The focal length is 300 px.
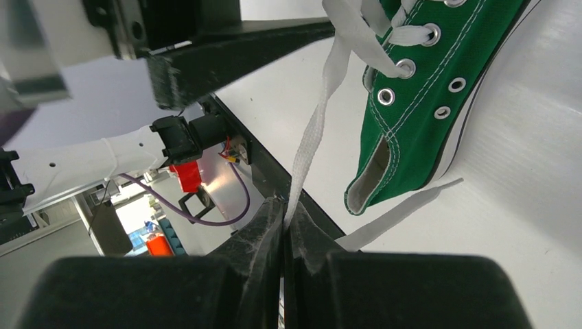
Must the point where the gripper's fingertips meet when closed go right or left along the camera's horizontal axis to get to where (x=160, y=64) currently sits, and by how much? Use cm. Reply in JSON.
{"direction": "left", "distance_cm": 4.7}

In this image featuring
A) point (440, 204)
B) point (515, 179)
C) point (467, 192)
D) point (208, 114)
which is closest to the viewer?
point (515, 179)

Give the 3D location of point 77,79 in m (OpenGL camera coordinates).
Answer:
(-0.465, 0.186, -0.646)

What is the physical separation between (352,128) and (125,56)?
8.44 inches

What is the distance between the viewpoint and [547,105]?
15.6 cm

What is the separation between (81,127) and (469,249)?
0.828 meters

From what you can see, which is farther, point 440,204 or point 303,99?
point 303,99

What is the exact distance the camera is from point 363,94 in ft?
0.863

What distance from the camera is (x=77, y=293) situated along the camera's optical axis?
0.031 m

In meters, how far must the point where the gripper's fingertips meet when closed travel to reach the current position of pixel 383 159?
0.078

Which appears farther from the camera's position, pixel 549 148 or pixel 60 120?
pixel 60 120

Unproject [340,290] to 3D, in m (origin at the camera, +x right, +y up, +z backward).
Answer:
(0.005, -0.013, -0.031)

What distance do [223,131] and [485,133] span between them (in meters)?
0.470

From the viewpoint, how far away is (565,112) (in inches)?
5.92

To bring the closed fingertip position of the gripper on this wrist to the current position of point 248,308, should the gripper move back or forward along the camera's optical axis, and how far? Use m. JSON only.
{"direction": "back", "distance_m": 0.099}

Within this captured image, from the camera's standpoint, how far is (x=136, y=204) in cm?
291.0

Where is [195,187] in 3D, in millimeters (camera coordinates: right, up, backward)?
(-369, -96, -1171)

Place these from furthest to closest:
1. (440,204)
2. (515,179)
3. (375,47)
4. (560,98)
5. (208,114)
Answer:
(208,114) > (440,204) > (515,179) > (560,98) > (375,47)

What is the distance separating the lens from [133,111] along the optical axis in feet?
2.564

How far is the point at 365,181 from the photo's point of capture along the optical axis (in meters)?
0.202

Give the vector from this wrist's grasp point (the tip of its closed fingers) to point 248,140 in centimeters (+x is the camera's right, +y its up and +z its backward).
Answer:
(-6.9, 6.0, -38.6)

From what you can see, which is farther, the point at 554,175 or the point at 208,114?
the point at 208,114

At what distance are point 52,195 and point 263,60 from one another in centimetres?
39.7

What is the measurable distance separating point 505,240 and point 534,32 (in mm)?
139

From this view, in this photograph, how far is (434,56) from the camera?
0.139 meters

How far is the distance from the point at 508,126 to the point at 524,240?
0.081 m

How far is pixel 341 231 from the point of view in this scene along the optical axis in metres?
0.404
